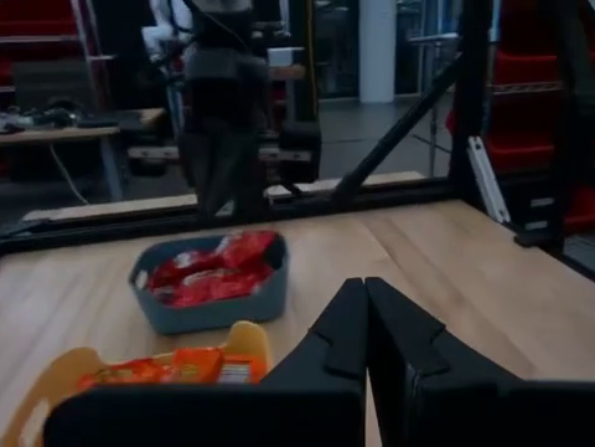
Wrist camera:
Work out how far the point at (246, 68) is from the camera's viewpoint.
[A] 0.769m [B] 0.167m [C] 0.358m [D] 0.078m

C

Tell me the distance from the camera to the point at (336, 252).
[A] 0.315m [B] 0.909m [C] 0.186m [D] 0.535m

D

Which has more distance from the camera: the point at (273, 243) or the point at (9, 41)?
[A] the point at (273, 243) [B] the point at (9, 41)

B

